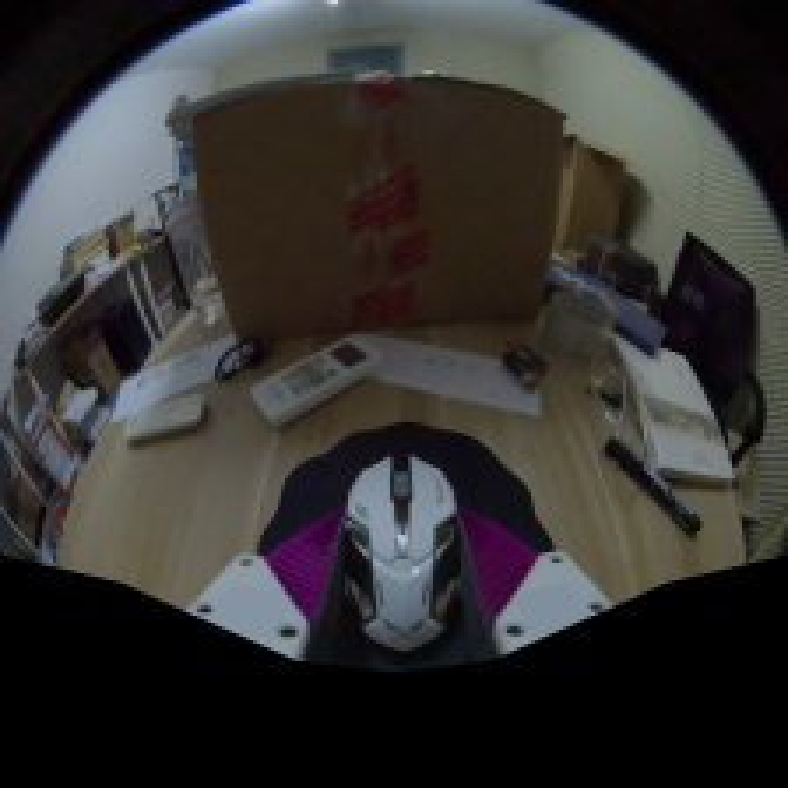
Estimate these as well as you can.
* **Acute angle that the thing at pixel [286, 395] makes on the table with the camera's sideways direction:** 39°
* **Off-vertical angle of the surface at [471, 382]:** 88°
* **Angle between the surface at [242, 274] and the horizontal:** 89°
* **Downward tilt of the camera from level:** 44°
